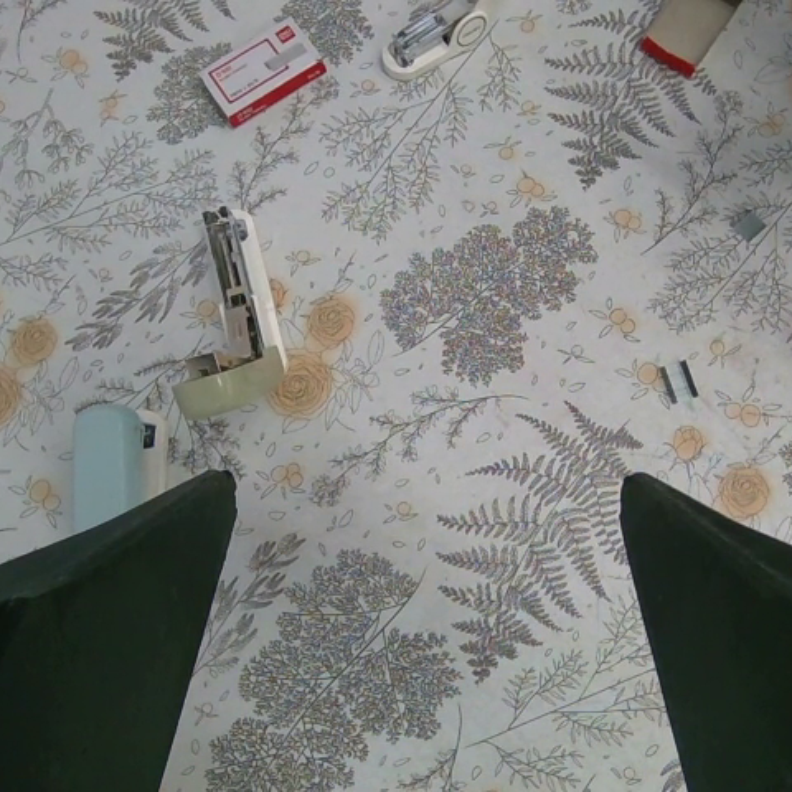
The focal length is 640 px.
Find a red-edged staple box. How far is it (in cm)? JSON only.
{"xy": [279, 61], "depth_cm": 38.6}
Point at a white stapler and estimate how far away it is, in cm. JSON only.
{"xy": [235, 378], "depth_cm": 25.6}
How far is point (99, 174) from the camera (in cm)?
39.0
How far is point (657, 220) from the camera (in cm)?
37.6
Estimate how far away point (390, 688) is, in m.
0.338
